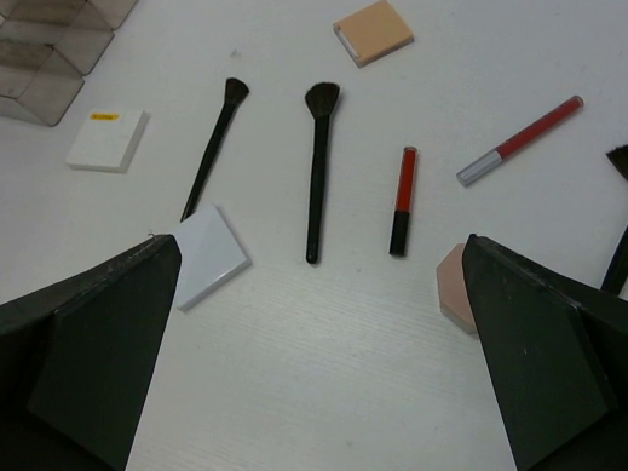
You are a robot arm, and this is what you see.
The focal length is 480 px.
Q1. Give a pixel on a tan compact, and its distance along the optical axis in centimeters.
A1. x=373, y=32, 51.4 centimeters

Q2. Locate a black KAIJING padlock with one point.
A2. No black KAIJING padlock in view, so I can't say.

Q3. Give the pixel coordinates of a red lip tube.
A3. x=403, y=199

